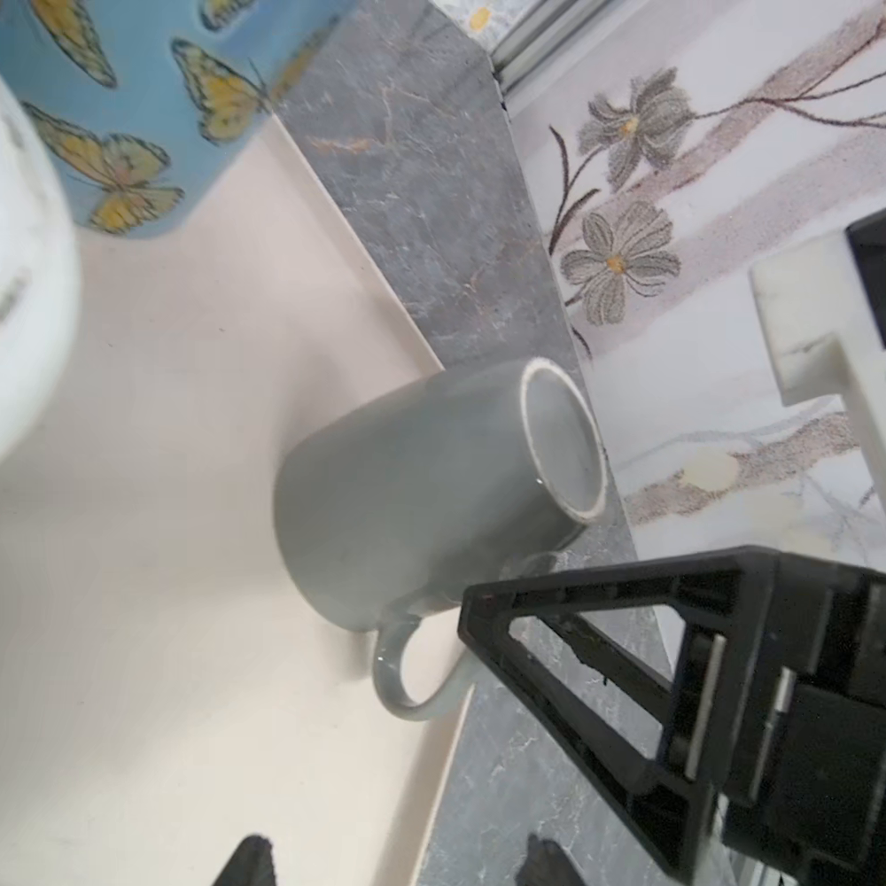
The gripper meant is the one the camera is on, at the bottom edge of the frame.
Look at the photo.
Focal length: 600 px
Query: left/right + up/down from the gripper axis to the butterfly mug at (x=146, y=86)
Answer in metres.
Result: Left 0.065 metres and up 0.114 metres
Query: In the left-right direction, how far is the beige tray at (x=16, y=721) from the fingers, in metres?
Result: Left 0.095 metres
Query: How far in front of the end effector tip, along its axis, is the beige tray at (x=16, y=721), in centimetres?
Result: 4.9 centimetres
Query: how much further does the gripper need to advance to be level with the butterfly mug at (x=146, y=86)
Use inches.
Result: 4.8 inches
